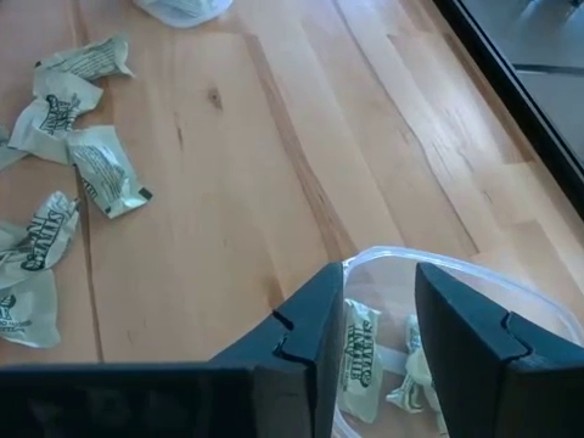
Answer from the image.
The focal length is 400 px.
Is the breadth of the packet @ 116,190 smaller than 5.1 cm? yes
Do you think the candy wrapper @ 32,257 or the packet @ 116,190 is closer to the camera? candy wrapper
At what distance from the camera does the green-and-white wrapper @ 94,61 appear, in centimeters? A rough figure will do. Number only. 23
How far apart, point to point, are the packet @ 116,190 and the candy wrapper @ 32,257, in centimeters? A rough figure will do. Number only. 5
